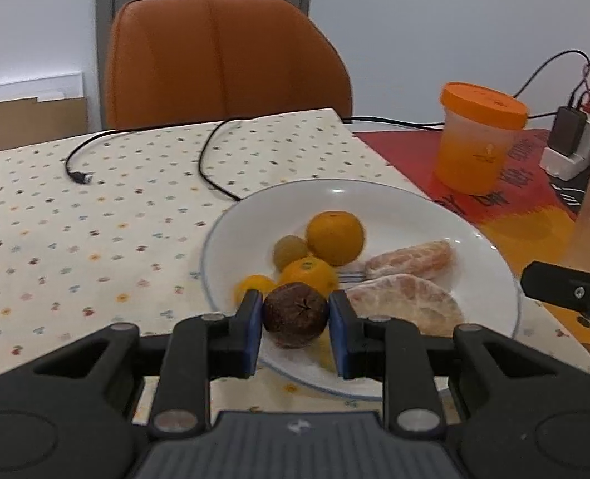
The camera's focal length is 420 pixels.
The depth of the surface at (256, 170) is forty-two centimetres.
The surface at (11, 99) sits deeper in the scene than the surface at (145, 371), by one hundred nineteen centimetres.
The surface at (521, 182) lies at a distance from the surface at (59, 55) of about one hundred sixty-one centimetres.
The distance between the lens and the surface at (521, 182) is forty-eight centimetres.
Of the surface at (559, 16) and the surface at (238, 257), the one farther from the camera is the surface at (559, 16).
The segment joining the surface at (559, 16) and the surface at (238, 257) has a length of eighty-three centimetres.
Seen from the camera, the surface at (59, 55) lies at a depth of one hundred thirty-one centimetres.
